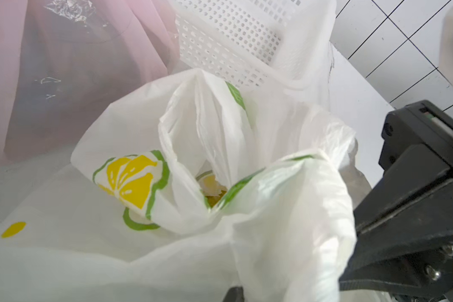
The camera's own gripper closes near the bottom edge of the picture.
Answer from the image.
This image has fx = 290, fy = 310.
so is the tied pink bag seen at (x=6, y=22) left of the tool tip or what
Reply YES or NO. YES.
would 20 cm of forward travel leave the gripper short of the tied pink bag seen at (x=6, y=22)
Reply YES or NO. NO.
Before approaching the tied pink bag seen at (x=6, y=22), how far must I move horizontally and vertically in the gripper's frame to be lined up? Left by 16.2 cm and up by 6.6 cm.
